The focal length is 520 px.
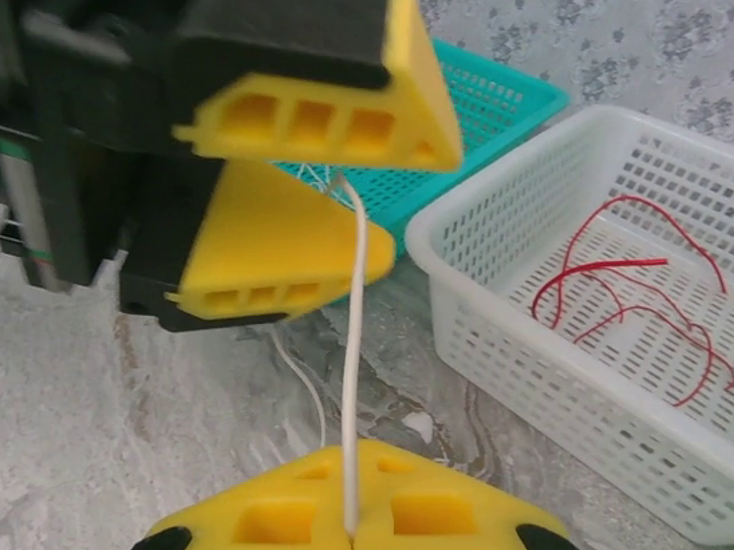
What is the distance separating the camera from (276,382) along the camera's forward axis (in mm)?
336

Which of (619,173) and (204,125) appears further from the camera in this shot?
(619,173)

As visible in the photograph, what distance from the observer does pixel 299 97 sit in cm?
8.8

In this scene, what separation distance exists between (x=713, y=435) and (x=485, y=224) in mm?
193

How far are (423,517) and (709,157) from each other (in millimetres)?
512

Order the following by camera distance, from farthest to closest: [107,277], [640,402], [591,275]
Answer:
[591,275] → [107,277] → [640,402]

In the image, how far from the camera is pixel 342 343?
369 mm

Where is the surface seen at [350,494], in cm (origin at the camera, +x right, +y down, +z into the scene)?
(-0.2, 3.0, 7.1)

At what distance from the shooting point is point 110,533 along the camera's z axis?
25.4 cm

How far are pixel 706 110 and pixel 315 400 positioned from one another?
48.9 cm

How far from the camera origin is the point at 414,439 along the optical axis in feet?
1.05

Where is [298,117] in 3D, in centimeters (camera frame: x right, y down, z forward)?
(-1.3, -2.9, 9.5)

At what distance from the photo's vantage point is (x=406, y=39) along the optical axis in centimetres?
9.5

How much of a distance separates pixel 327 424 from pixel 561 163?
299 mm

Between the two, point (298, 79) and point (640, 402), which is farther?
point (640, 402)

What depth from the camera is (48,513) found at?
256mm

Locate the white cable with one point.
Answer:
[354, 337]

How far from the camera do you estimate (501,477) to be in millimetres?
312

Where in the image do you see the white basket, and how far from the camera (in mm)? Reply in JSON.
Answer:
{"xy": [545, 352], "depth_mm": 249}
